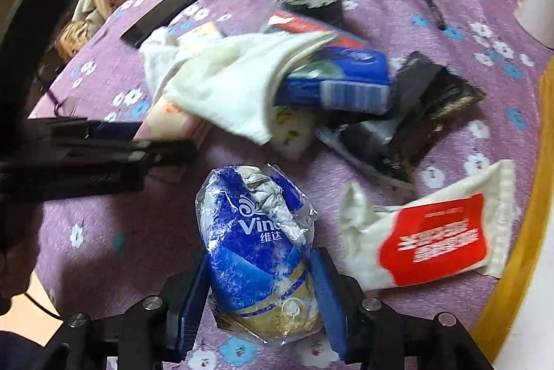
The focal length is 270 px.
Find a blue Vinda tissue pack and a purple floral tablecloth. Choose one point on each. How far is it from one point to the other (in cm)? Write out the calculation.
Blue Vinda tissue pack: pixel (255, 243), depth: about 10.7 cm
Purple floral tablecloth: pixel (457, 27), depth: about 19.6 cm
Offset in the image plane: about 30.0 cm
Depth offset = 19.6 - 10.7 = 8.9 cm
Straight-line distance = sqrt(offset in the image plane^2 + depth offset^2) = sqrt(30.0^2 + 8.9^2) = 31.3 cm
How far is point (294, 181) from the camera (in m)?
0.177
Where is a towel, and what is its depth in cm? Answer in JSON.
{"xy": [237, 79], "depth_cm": 14.9}
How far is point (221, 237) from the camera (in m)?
0.109
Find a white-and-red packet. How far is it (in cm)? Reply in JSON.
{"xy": [431, 235], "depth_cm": 10.8}
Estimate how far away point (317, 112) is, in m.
0.162
